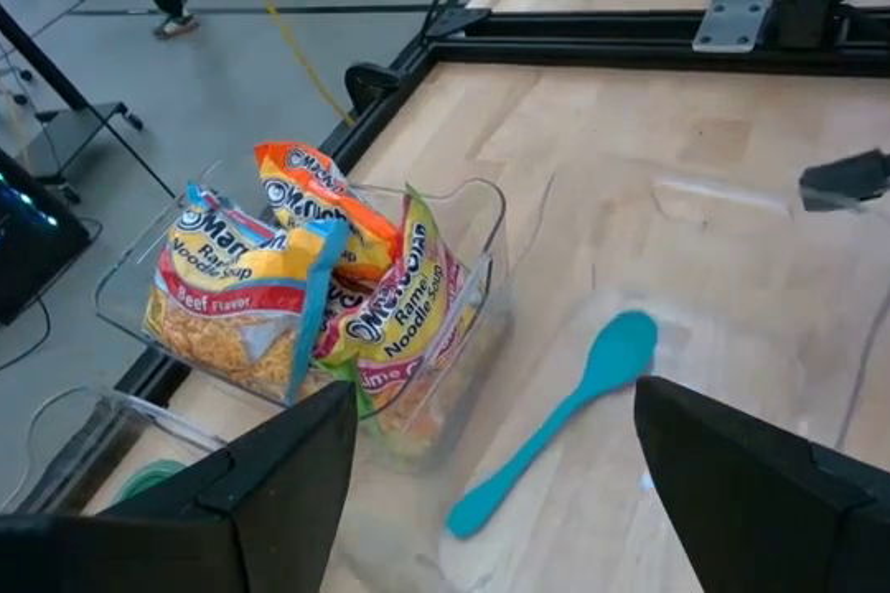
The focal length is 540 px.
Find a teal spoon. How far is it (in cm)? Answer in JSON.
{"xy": [561, 419], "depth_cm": 33.5}
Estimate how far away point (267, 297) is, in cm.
31.7
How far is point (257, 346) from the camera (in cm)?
31.8
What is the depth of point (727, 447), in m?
0.08
